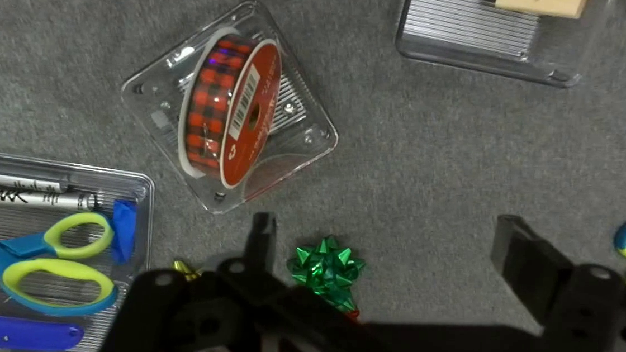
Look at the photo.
**Question:** Point to the pen tray, then give the depth in centimeters.
**Answer:** (145, 222), 34.7 centimeters

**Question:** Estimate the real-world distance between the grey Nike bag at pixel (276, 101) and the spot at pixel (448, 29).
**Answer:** Not in this picture

**Question:** The spot at pixel (439, 67) from the spot at pixel (244, 53), distance?
**Answer:** ~16.5 centimeters

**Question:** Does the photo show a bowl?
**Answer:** Nope

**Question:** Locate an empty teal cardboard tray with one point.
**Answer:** No empty teal cardboard tray visible

